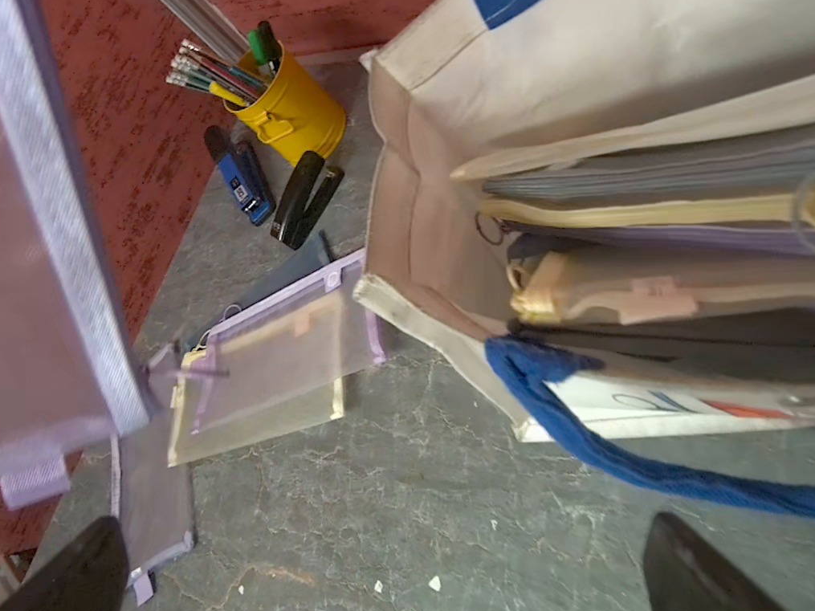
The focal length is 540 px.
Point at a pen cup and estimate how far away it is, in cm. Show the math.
Location: (297, 119)
Opposite edges: (266, 90), (329, 156)
Size in pixels = sqrt((329 - 266)^2 + (156 - 90)^2) = 91 px
Real size ≈ 10.5 cm
Depth = focal length * real size / size in pixels = 540 * 10.5 / 91 = 62.3 cm
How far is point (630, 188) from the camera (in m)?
0.235
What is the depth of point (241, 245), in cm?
68.6
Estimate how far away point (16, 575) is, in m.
0.671
